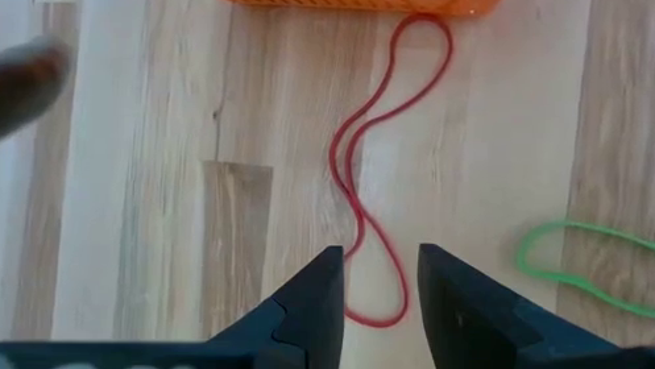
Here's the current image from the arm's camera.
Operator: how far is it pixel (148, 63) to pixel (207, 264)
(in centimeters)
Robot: 11.4 cm.
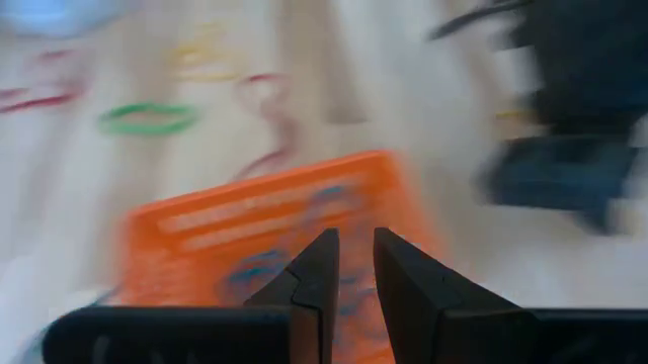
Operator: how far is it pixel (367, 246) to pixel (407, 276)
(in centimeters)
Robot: 14.7 cm.
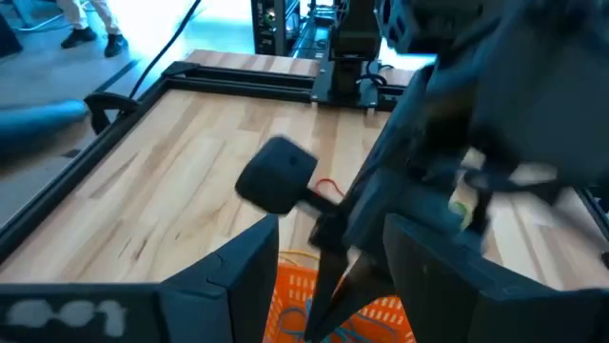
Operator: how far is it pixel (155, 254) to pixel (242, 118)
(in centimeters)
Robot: 29.2 cm.
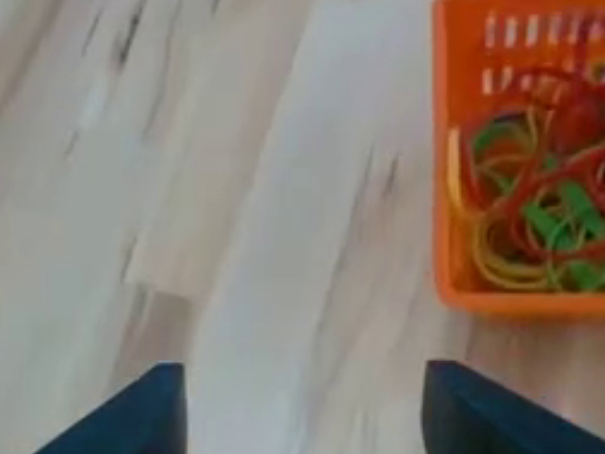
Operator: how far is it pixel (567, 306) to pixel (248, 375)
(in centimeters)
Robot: 11.9 cm.
